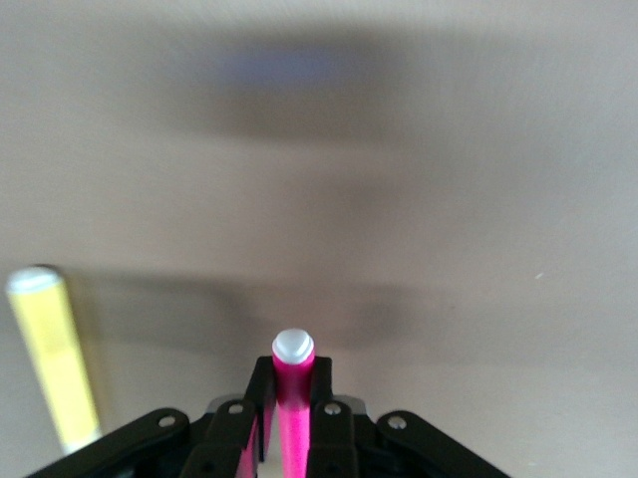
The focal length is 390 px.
**what is distance of pixel x=462, y=48 to the camera
Measure in m.**
Around 0.126 meters.

**what is distance of pixel x=391, y=426 to the camera
Measure in m.**
Around 0.108 meters.

**what is distance of pixel x=192, y=75 to the camera
Measure in m.**
Around 0.129 meters.

